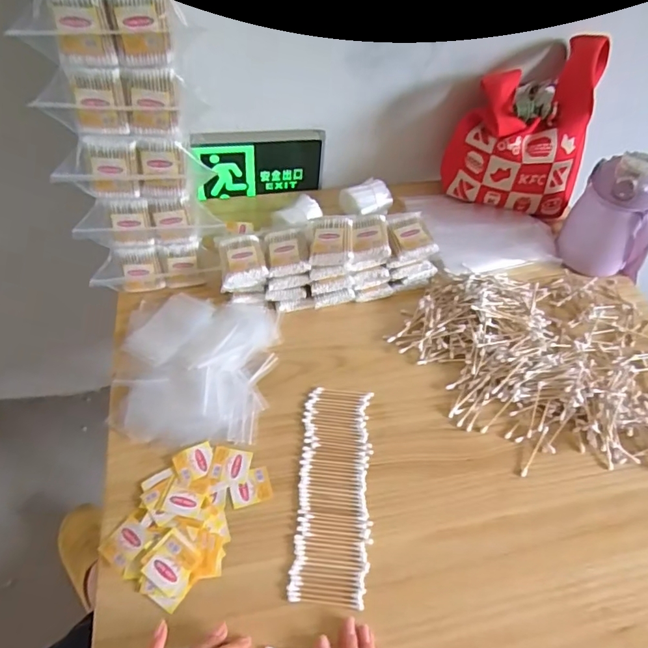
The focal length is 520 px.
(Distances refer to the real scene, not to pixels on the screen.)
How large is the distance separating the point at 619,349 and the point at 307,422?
17.26 inches

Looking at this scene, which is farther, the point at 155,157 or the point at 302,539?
the point at 155,157

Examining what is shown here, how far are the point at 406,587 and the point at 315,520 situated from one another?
10.9 cm

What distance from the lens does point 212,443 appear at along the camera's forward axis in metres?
0.590

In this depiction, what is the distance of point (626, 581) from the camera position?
1.671 ft

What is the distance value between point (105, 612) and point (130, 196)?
0.452m

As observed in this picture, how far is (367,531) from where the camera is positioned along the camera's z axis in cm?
53.2

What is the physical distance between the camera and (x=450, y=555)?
0.520 meters

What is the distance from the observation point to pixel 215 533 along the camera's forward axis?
1.724 feet

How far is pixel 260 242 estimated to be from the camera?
0.719 m

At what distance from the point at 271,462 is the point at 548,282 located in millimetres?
506

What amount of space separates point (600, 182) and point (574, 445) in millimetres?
380

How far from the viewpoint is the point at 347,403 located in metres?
0.628

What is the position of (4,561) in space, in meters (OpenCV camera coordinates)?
(-0.606, 0.452, 0.991)

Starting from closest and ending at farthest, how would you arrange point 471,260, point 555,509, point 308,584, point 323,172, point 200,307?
point 308,584
point 555,509
point 200,307
point 471,260
point 323,172

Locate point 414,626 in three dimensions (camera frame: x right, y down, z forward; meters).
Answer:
(0.083, 0.278, 0.476)

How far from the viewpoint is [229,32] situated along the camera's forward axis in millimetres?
747

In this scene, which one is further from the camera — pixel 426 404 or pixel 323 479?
pixel 426 404

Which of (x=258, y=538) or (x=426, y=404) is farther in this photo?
(x=426, y=404)

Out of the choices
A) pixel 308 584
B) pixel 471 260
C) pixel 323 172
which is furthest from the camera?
pixel 323 172

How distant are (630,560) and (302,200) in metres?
0.630

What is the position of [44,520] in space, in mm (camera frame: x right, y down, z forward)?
(-561, 395, 1048)

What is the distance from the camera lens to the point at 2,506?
3.373ft
